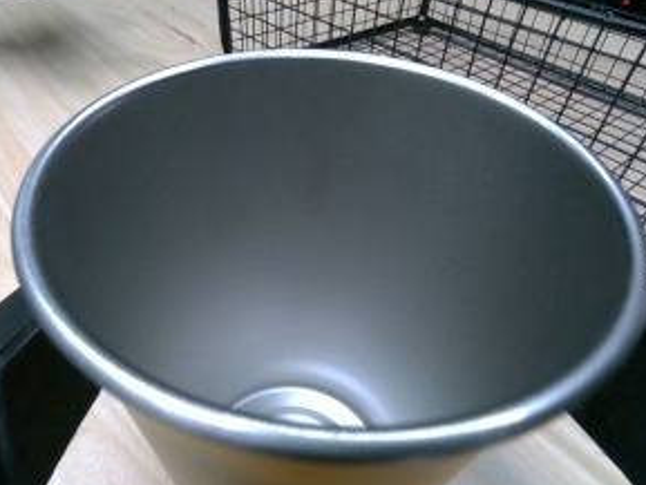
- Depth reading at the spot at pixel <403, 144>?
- 3.8 inches
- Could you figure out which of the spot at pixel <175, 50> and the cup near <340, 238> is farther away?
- the spot at pixel <175, 50>
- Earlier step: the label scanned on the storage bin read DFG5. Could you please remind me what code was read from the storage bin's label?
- It was DFG5.
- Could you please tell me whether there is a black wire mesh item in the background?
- Yes, there is.
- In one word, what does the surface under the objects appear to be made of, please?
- Wood
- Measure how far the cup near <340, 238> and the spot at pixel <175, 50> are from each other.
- 12.5 inches
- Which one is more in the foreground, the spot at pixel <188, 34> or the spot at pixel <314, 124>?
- the spot at pixel <314, 124>
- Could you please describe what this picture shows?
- A close view into an empty metal cup with a shiny rim, with a black wire mesh basket behind it on a light wood-grain surface.
